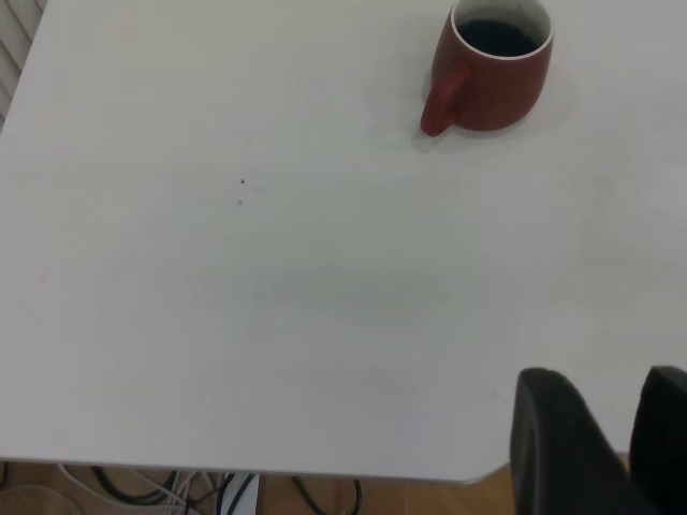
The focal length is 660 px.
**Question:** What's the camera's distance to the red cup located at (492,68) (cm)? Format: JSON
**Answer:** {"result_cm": 49.3}

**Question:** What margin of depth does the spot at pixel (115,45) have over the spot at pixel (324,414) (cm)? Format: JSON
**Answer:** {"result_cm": 14.4}

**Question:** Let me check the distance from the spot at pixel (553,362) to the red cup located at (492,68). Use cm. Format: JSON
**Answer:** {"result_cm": 22.1}

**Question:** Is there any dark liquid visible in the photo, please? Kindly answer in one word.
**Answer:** Yes

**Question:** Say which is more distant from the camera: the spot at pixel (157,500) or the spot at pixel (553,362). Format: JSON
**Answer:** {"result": "spot at pixel (157,500)"}

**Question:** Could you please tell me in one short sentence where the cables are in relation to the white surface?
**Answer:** The cables are below the white surface, beyond its edge.

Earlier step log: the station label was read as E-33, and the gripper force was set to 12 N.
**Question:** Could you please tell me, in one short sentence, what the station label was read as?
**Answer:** The station label was read as E-33.

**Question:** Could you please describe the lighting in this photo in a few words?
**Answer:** Soft, even and slightly dim.

